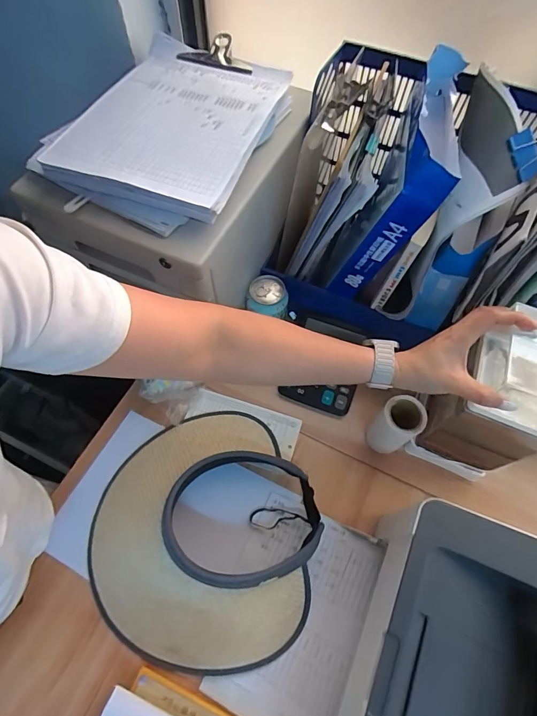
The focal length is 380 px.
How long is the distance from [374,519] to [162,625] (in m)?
0.29

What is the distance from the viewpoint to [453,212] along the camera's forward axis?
434 mm

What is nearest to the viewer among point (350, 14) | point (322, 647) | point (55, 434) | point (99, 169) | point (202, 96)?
point (99, 169)

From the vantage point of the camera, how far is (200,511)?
52.7cm

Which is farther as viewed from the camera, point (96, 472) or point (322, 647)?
point (96, 472)

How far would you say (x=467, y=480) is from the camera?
552 millimetres

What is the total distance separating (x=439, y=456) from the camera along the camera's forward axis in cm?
54.4

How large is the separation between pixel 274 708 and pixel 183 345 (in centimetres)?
42.3

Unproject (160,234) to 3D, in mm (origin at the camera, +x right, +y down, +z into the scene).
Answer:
(-122, -139, 427)

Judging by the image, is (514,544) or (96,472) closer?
(514,544)

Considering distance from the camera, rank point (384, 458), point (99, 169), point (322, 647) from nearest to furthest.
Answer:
point (99, 169), point (322, 647), point (384, 458)

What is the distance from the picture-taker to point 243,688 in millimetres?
437

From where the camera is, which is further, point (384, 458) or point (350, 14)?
point (350, 14)

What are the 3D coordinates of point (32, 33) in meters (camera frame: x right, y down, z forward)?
(-0.347, -0.477, 0.559)

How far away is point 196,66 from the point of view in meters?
0.54

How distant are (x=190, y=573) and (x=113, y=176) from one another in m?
0.44

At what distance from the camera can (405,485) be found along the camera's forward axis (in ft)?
1.80

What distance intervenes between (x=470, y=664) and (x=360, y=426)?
1.003ft

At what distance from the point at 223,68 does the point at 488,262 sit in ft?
1.45

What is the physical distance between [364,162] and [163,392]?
0.41m

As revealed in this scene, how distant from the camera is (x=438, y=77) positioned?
475 mm

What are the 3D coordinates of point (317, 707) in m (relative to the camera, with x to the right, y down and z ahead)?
(0.055, 0.389, 0.424)

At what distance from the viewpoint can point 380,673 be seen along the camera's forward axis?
332 millimetres
